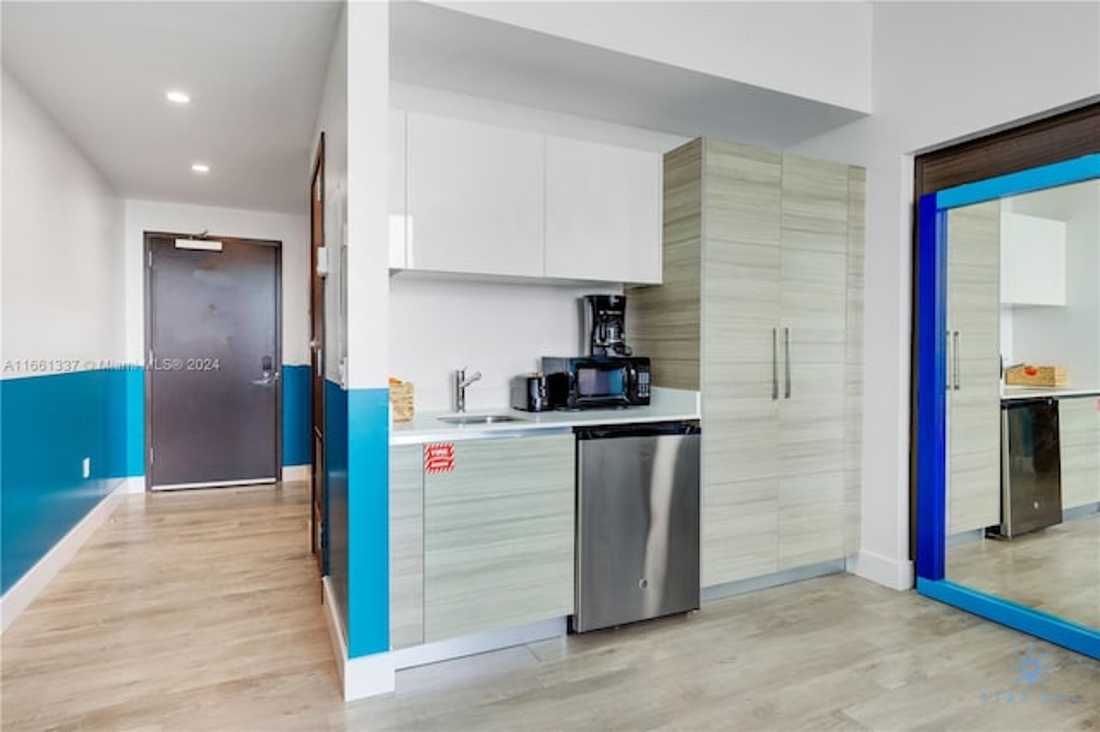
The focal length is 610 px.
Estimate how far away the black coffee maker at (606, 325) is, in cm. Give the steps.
Opposite edges: (606, 294), (606, 356)
Actual size ≈ 31.5 cm
Size in the image = 356 − 294 = 62 px
Depth = focal length × actual size / size in the image = 610 × 31.5 / 62 = 309.9 cm
